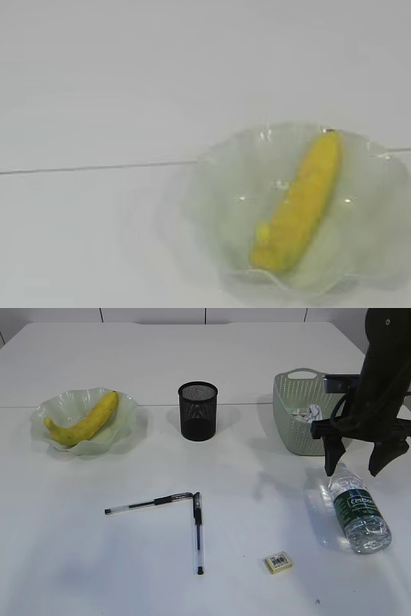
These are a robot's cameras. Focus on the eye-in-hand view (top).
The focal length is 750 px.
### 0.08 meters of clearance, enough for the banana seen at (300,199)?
Yes.

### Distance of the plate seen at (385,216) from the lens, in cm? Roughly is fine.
72 centimeters, roughly.

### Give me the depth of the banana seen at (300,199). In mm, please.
It's about 705 millimeters away.

